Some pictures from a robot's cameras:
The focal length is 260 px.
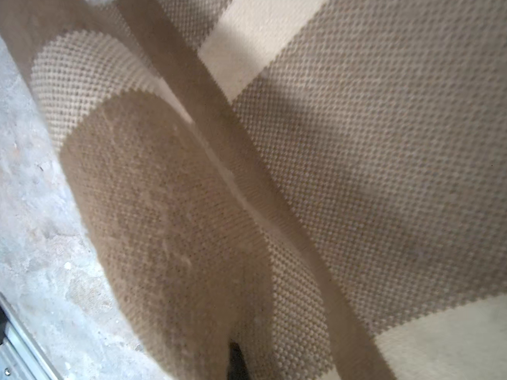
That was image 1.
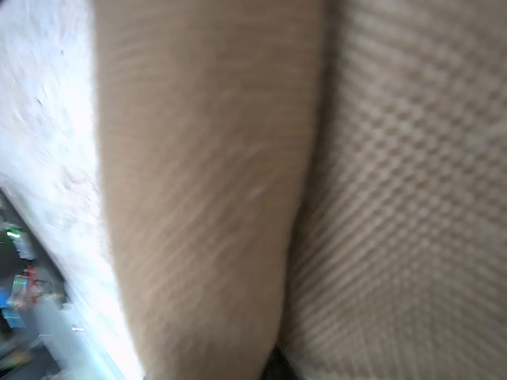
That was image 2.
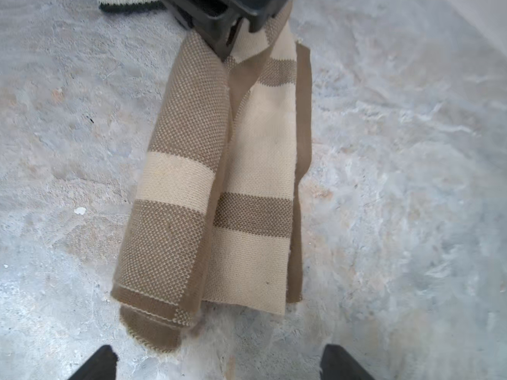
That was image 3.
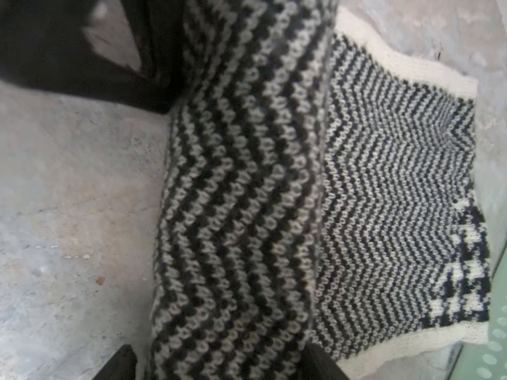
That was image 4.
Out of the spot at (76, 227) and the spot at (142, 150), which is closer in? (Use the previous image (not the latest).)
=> It's the spot at (76, 227).
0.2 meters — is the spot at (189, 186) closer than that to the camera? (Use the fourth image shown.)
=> yes
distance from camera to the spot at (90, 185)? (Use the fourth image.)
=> The camera is 0.108 meters from the spot at (90, 185).
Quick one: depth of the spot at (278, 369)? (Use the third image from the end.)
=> Estimated at 0.075 meters.
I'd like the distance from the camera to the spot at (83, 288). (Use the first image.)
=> I'd estimate 0.213 meters.
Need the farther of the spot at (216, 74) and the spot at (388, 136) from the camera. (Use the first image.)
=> The spot at (216, 74), by depth.
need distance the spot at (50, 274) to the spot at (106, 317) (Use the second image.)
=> I get 0.114 meters.
